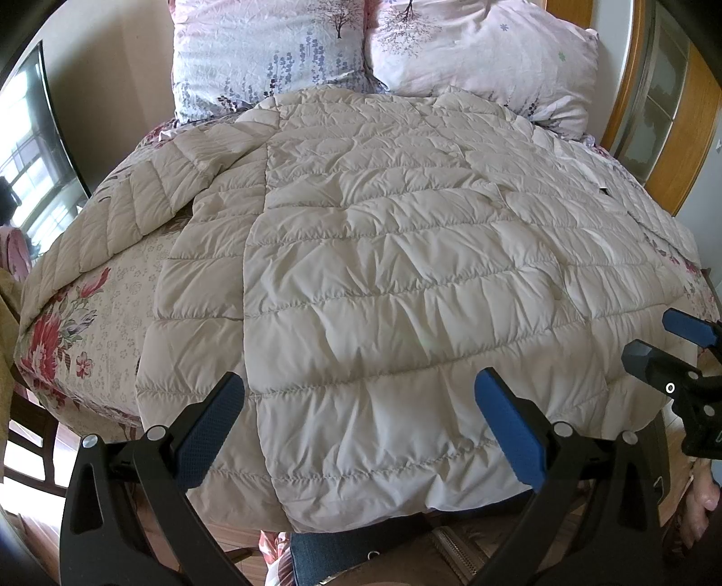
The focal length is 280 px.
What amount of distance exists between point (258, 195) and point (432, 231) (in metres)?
0.140

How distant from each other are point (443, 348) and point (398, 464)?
0.059m

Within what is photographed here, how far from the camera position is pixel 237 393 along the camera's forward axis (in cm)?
9.7

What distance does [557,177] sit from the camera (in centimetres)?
25.5

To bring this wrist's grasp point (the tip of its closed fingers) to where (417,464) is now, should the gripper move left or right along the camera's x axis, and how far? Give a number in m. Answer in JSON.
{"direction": "right", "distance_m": 0.025}

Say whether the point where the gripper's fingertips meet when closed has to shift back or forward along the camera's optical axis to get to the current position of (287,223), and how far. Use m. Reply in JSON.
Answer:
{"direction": "forward", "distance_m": 0.048}

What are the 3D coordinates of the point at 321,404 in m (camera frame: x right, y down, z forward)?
(-0.017, 0.050, 0.118)

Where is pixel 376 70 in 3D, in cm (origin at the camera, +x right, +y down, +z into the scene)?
(3.0, -40.5, 38.9)

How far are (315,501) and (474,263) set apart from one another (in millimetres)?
155

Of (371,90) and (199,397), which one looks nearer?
(199,397)

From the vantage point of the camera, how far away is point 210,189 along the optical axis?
218 mm

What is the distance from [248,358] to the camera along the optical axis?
0.130m

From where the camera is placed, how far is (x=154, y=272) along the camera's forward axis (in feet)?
0.635

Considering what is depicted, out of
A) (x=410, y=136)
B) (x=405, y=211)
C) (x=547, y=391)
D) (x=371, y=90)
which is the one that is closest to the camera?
(x=547, y=391)

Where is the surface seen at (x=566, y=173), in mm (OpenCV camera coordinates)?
(282, -163, 277)

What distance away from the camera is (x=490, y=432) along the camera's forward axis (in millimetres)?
106

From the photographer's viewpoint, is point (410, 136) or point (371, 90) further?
point (371, 90)

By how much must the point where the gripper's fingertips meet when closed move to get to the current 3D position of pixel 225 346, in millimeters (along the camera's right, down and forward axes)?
(-71, -6, 3)

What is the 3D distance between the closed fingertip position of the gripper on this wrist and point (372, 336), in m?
0.015

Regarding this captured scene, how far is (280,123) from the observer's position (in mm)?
316

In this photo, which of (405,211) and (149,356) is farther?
(405,211)

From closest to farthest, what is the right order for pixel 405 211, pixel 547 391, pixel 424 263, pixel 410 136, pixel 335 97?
pixel 547 391 → pixel 424 263 → pixel 405 211 → pixel 410 136 → pixel 335 97

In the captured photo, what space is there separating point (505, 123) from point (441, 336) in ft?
1.457

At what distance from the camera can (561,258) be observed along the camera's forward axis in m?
0.165

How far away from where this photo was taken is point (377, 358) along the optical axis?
12.7 centimetres

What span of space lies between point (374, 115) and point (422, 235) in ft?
0.838

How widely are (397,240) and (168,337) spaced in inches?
5.91
